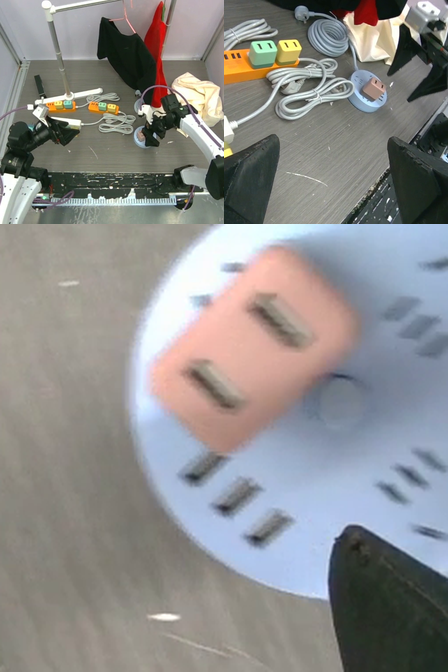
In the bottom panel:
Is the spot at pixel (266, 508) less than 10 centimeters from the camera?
No.
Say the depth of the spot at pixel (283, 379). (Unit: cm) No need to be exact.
15
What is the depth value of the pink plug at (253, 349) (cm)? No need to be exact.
15
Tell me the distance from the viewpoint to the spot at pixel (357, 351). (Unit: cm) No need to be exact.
19
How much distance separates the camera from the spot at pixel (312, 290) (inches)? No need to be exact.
6
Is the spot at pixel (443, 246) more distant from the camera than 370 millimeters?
No.
